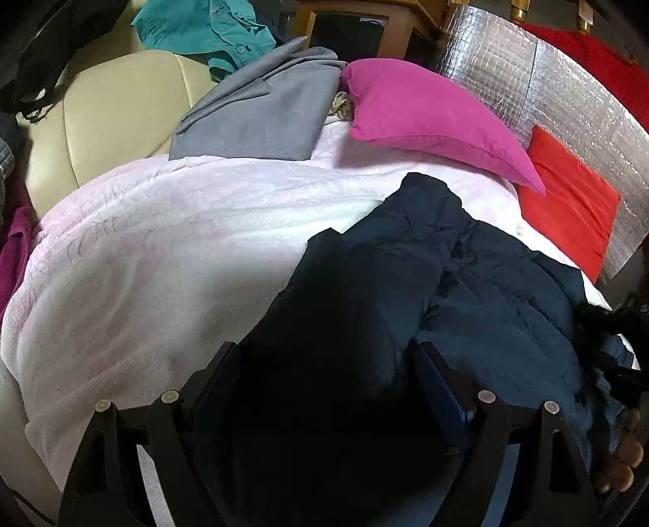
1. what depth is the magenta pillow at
About 30.6 cm.
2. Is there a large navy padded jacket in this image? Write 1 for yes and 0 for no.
1
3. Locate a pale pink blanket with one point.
(160, 262)
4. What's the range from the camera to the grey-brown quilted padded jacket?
Not in frame.
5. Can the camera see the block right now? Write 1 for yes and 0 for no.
0
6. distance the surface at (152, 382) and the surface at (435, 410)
About 17.2 cm.
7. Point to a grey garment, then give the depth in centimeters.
(264, 113), 39.5 cm
